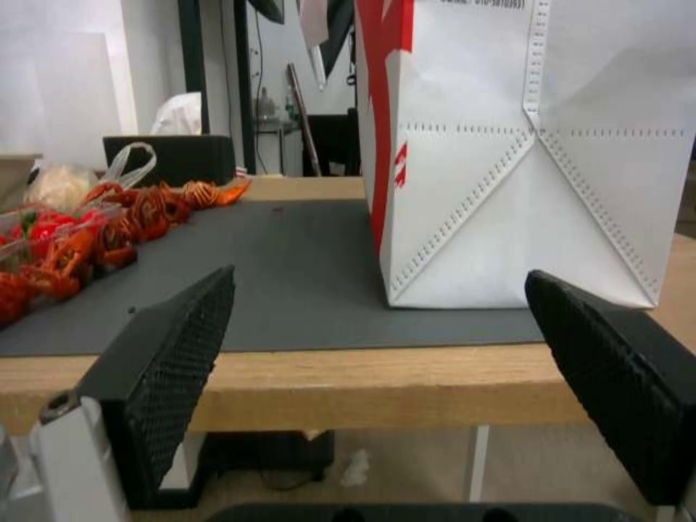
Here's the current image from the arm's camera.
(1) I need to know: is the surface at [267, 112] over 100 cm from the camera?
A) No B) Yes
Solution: B
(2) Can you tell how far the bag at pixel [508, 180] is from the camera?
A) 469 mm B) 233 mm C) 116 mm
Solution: B
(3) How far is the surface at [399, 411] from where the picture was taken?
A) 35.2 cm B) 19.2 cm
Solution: B
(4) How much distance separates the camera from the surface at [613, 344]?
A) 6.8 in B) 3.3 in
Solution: B
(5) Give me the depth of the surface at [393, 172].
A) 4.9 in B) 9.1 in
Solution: B
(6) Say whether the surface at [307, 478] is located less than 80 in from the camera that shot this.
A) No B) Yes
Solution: B
